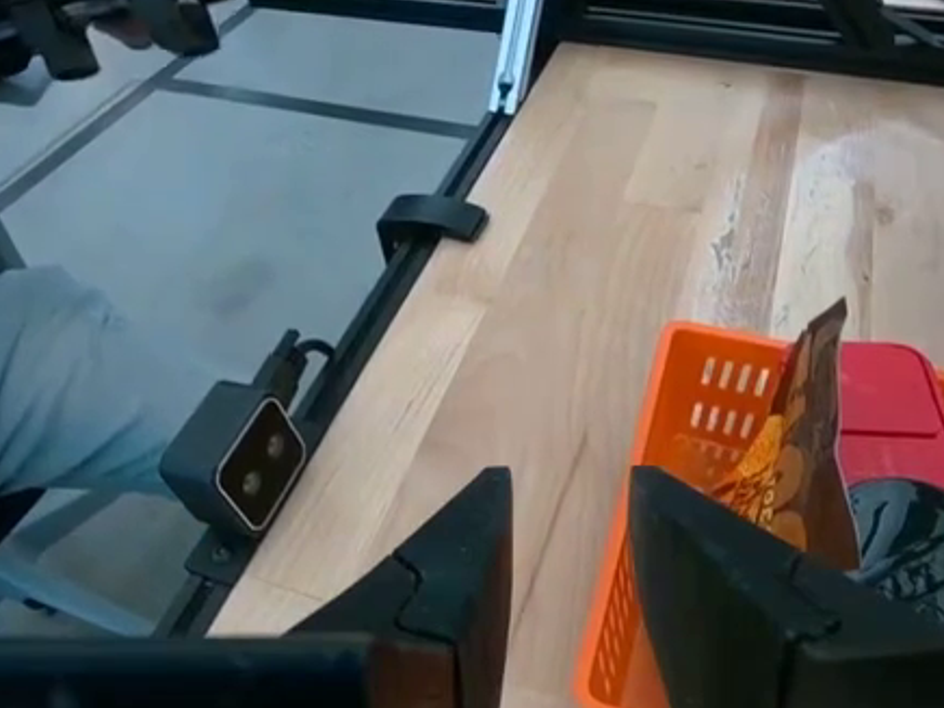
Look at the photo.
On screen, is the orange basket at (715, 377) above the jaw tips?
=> yes
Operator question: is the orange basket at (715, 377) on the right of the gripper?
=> yes
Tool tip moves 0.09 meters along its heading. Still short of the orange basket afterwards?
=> yes
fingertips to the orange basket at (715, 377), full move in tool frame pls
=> 0.073 meters to the right, 0.042 meters down, 0.161 meters forward
